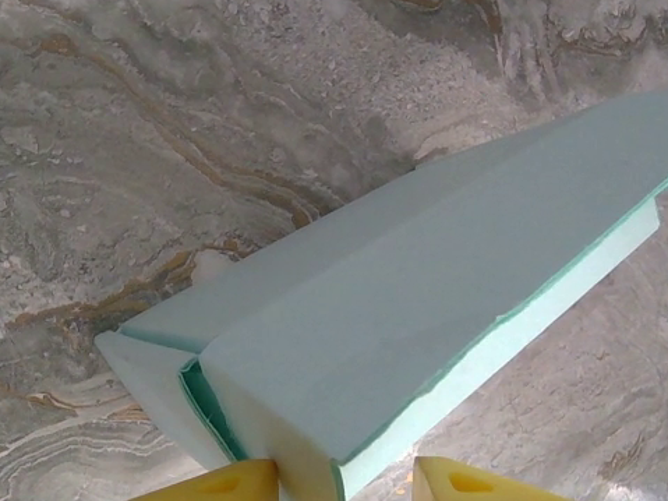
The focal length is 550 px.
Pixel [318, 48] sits 23.4 cm from the camera.
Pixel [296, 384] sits 8.6 cm from the camera.
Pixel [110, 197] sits 18.6 cm from the camera.
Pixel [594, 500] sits 30.6 cm from the camera.
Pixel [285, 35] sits 22.6 cm from the camera.
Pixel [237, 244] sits 20.8 cm from the camera.
